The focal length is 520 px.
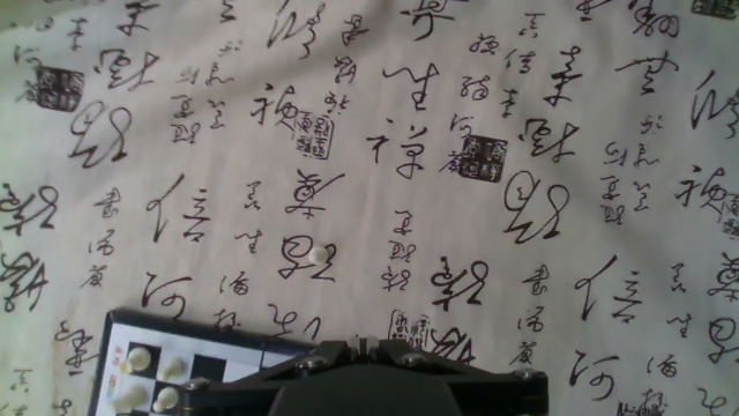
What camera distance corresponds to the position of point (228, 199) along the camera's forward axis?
0.370 meters

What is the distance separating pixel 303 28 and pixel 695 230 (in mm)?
309

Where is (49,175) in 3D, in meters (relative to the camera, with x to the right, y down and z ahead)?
(-0.227, -0.020, 0.366)

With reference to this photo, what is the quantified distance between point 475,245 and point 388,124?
10.6 cm

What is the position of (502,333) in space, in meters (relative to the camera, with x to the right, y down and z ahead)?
(0.092, 0.092, 0.369)

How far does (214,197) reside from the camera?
369mm

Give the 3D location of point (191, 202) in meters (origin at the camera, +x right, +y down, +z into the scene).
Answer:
(-0.129, 0.000, 0.369)

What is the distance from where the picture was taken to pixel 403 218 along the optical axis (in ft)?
1.215

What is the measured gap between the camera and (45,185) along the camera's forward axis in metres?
0.367

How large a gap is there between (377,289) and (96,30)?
0.869 ft

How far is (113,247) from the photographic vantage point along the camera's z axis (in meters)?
0.368

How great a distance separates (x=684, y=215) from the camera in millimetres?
369

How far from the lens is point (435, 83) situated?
371mm

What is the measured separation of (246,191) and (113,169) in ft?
0.307

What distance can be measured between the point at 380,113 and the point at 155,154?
0.161 meters

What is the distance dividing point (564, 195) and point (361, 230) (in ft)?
0.473

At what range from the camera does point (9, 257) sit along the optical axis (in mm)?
368

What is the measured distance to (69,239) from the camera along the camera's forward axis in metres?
0.369
